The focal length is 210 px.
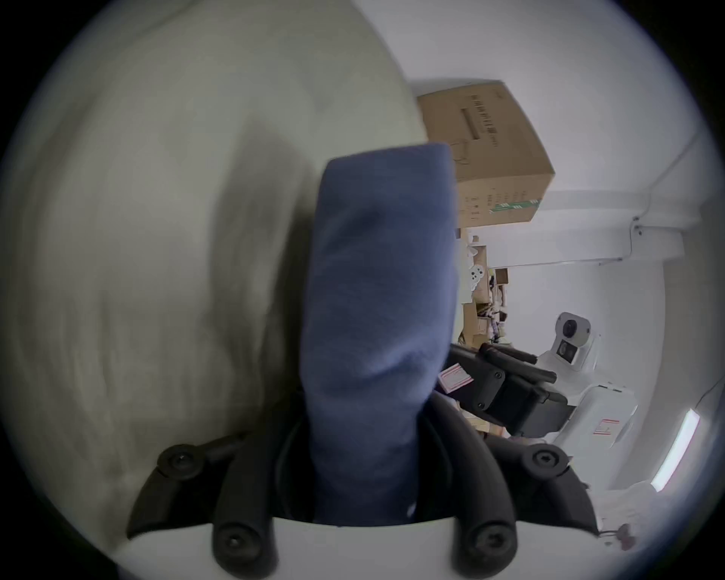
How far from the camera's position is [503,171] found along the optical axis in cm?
61.7

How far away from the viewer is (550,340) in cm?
220.5

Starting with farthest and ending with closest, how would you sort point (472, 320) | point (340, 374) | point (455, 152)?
point (472, 320) → point (455, 152) → point (340, 374)

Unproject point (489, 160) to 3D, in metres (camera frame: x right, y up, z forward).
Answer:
(0.494, 0.510, 0.641)

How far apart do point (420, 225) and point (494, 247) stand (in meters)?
3.063

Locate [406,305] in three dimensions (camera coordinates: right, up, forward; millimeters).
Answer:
(12, -4, 60)

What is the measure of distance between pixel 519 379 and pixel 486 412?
0.032 meters

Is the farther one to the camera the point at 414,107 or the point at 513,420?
the point at 414,107

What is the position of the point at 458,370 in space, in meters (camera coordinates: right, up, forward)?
(0.065, -0.054, 0.131)

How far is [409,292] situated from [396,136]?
12.28 inches

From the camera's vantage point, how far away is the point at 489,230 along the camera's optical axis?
2497mm

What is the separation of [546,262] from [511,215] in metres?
2.138

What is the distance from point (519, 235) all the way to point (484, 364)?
3.098 m

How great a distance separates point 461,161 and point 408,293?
0.904m

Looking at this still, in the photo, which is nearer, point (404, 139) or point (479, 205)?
point (404, 139)

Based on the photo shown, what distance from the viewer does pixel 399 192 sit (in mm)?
62

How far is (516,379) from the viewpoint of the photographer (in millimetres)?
108

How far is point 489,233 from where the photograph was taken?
2.507 metres

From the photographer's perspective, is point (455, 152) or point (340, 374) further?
point (455, 152)

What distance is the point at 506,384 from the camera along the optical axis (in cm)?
11.0

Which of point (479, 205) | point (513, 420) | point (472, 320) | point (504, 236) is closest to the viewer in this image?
point (513, 420)

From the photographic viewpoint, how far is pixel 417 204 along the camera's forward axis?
6.2cm

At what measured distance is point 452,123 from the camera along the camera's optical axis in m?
0.709
